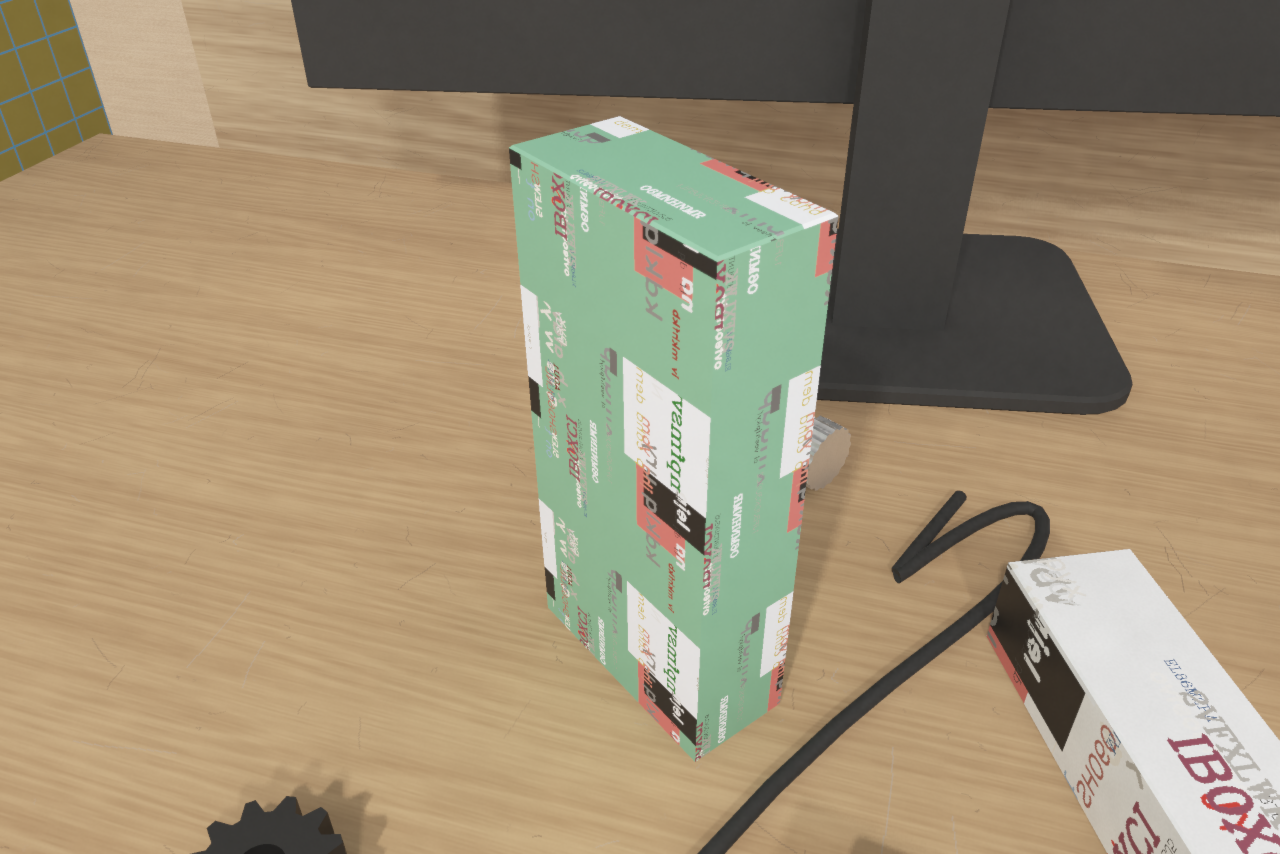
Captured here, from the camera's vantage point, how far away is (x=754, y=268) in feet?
0.716

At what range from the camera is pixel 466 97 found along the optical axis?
0.815 metres

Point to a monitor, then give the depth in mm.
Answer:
[897,148], 450 mm

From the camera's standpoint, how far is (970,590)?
371 mm

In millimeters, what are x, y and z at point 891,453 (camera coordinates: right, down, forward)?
(109, 12, 438)

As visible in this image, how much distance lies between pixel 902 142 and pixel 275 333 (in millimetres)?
324

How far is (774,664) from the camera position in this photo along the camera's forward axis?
1.030 ft

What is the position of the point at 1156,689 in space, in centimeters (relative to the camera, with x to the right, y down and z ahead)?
(14.8, 7.5, 28.8)

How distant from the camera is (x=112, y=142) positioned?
743 millimetres

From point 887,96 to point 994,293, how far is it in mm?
144

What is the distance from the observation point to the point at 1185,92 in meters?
0.448

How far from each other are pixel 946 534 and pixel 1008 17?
229mm

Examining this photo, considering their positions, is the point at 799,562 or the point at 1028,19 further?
the point at 1028,19

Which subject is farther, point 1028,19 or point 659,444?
point 1028,19

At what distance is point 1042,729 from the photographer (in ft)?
1.044

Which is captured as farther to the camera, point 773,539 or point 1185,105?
point 1185,105

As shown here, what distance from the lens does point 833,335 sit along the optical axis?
1.634ft

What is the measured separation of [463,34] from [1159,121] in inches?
18.82
